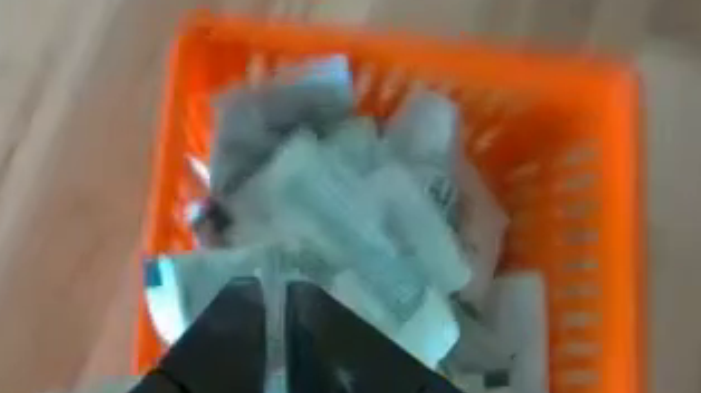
Input: how far is point (99, 166) from point (391, 61) in real life
Round it.
Output: The distance of point (391, 61) from point (99, 166) is about 10 centimetres.
Input: Tell me the distance from the viewpoint to point (394, 333). Round it.
Output: The camera sees point (394, 333) at a depth of 18 centimetres.
Input: does point (632, 202) exceed 40 centimetres in distance from the camera
True or false?
Output: False
Input: Check which of point (99, 166) and point (391, 61) is farther from the camera.
Output: Between point (99, 166) and point (391, 61), the greater distance from the camera belongs to point (99, 166).
Input: Camera-to-point (371, 313) range? Round it.
Output: From the lens, point (371, 313) is about 18 centimetres away.
Input: Say the depth of point (530, 202). Round it.
Output: Seen from the camera, point (530, 202) lies at a depth of 22 centimetres.
Input: Point (371, 313) to point (632, 202), how far? Round it.
Output: As the crow flies, point (371, 313) to point (632, 202) is 7 centimetres.
Input: the depth at point (54, 298)? Round it.
Output: From where the picture was taken, point (54, 298) is about 21 centimetres away.
